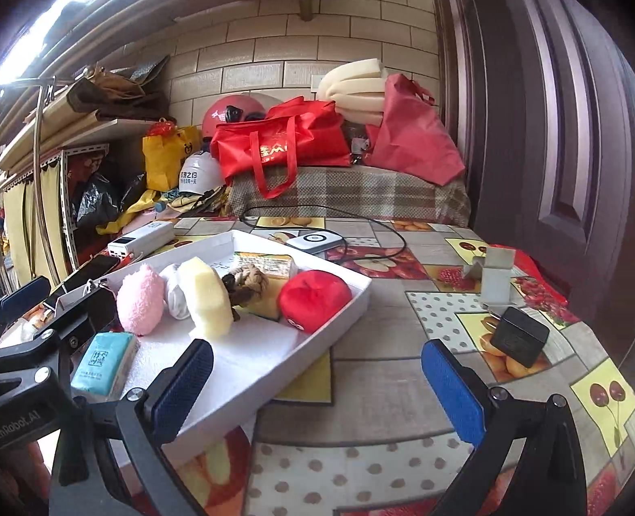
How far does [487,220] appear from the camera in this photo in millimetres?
659

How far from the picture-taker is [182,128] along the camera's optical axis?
0.792m

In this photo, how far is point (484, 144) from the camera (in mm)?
583

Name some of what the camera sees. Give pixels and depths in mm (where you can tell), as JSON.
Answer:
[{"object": "black cable", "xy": [405, 245]}, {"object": "white charger puck", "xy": [315, 240], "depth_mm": 438}, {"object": "black plug adapter", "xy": [518, 338], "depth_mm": 188}, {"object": "knotted beige rope toy", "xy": [247, 281]}, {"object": "small white folded stand", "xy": [496, 272], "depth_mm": 285}, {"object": "fruit-patterned tablecloth", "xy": [372, 382], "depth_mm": 185}]

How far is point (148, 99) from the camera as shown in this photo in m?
0.709

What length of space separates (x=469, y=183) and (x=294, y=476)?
86.1 cm

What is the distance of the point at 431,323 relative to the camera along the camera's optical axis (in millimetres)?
258

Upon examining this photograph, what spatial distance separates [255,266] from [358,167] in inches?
23.24

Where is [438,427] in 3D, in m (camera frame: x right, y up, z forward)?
(0.091, -0.125, 0.139)

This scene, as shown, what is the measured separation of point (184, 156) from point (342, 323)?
88.5 centimetres

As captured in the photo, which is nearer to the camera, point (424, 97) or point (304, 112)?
point (304, 112)

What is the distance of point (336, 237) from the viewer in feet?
1.502

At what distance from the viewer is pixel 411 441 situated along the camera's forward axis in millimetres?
131

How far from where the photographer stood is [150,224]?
1.490 ft

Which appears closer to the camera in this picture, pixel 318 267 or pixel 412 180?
pixel 318 267

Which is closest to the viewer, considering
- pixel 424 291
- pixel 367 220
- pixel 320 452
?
pixel 320 452

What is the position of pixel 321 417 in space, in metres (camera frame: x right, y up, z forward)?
(0.003, -0.115, 0.154)

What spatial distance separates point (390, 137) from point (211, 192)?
59.9 cm
